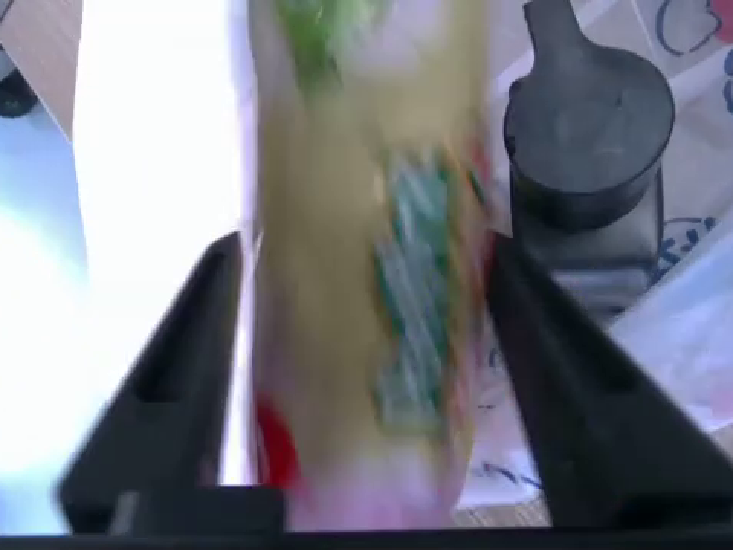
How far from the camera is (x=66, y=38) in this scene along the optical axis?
1.185 ft

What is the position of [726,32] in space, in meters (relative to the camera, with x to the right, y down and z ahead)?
(0.134, -0.091, 0.200)

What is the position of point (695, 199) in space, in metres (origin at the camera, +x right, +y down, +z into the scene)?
(0.113, -0.026, 0.184)

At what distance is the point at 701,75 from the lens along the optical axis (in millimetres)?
204

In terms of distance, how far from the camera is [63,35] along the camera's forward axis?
14.28 inches

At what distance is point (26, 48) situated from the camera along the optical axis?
0.383 m

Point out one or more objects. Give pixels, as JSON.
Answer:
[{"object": "package", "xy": [374, 262]}]

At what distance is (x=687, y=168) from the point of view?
7.57 inches

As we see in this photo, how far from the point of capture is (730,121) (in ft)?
0.620

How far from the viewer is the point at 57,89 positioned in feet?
1.161

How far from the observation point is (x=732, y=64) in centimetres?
19.6
